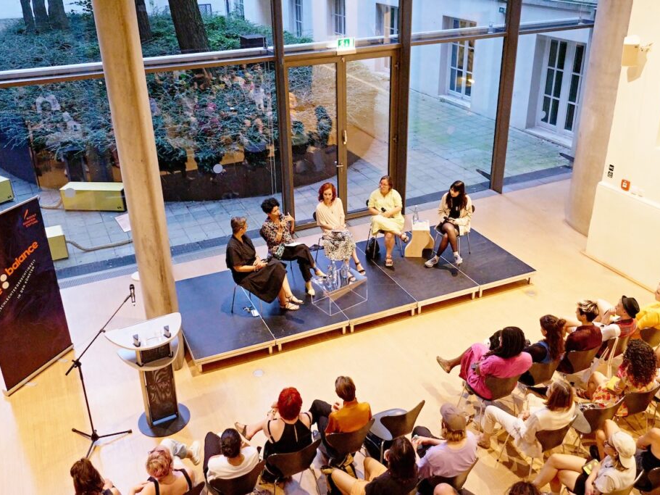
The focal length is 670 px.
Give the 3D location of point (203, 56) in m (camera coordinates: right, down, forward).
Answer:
(-1.48, -2.23, 7.86)

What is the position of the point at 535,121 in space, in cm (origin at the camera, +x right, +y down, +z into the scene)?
(377, -231, 1231)

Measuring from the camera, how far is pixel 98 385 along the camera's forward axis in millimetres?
6326

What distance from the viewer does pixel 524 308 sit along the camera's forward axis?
7.44m

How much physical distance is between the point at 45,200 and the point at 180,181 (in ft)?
5.19

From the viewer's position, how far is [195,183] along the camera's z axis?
27.8 ft

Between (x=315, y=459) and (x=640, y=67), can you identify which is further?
(x=640, y=67)

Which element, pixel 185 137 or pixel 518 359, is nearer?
pixel 518 359

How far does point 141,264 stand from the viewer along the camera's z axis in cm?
594

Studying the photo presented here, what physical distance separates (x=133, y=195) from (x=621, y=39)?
607 cm

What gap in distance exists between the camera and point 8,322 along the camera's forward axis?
586cm

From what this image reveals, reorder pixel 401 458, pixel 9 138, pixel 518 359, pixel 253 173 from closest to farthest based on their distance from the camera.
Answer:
pixel 401 458, pixel 518 359, pixel 9 138, pixel 253 173

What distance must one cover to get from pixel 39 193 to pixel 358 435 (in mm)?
4930

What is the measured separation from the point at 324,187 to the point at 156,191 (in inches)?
89.9

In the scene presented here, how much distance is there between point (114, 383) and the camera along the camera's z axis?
6.35 m

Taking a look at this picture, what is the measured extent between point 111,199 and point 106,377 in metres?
2.52

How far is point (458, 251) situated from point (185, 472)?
4611 millimetres

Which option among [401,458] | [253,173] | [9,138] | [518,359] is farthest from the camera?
[253,173]

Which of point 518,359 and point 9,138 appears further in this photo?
point 9,138

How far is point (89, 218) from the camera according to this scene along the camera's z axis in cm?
807

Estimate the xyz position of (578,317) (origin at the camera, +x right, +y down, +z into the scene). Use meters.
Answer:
(2.12, 0.59, 5.73)

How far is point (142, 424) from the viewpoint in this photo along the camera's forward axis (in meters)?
5.84

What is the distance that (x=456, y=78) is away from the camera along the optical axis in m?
9.53
